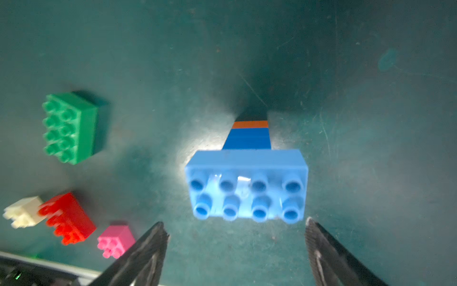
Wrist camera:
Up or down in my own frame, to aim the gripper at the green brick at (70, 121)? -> up
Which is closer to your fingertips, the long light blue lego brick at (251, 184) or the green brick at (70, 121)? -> long light blue lego brick
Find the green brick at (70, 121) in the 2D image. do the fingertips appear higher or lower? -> lower
